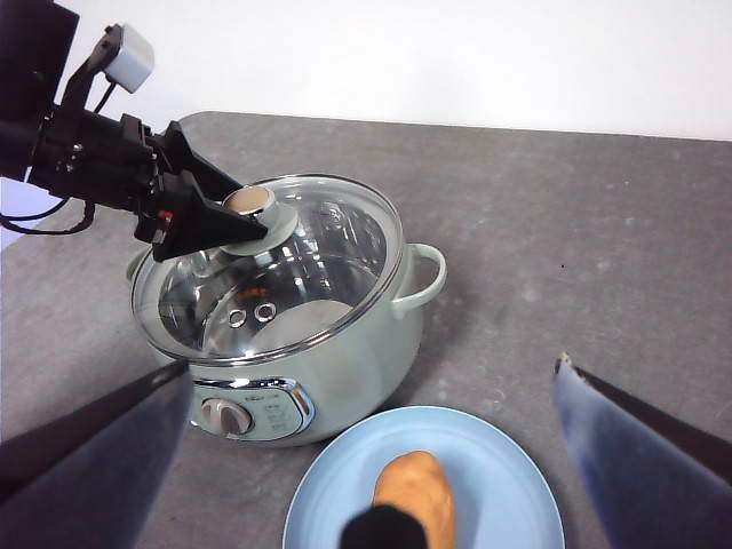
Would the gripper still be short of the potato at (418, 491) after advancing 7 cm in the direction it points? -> Yes
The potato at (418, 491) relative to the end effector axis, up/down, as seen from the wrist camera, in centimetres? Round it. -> down 20
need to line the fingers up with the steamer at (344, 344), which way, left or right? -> left
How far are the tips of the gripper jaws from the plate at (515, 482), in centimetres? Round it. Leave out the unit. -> 32
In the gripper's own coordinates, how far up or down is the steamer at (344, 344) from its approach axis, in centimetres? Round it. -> down 12
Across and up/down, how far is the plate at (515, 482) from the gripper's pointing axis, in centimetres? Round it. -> right 11; down 22
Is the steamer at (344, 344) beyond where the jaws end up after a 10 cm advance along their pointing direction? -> Yes
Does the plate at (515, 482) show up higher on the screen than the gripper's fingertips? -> No
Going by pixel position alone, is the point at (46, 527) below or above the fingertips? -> Below
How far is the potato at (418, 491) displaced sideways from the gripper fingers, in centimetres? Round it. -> right 3
